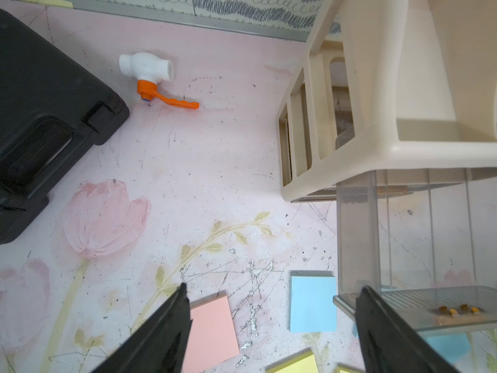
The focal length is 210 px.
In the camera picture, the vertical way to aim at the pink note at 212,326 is down.
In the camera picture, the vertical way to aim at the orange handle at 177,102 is up.
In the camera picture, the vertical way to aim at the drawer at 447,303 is down.
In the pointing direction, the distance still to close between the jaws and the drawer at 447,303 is 2.2 inches.
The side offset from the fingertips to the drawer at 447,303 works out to 6.0 inches to the right.
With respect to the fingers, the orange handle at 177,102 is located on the left.
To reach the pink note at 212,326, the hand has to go left.
